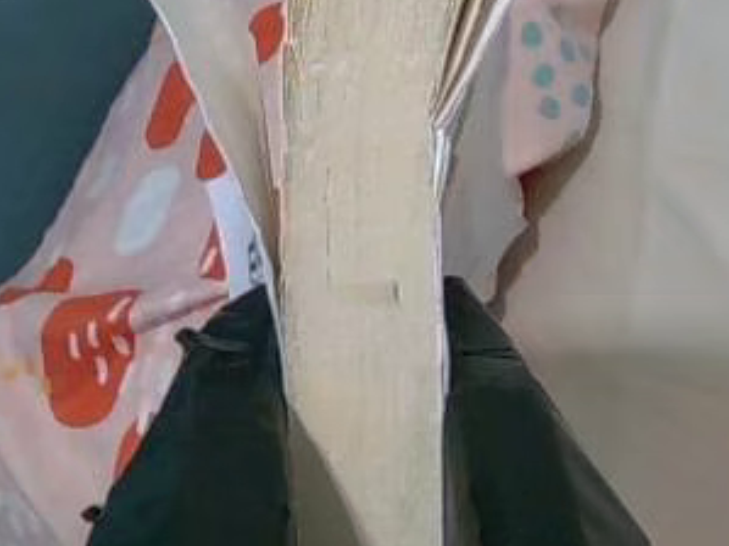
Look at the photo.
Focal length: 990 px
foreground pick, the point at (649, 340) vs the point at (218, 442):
the point at (218, 442)
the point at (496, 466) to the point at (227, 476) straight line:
2.0 centimeters
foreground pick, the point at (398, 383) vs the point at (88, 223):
the point at (398, 383)
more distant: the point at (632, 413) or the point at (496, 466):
the point at (632, 413)
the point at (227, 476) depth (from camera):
7.1 centimeters
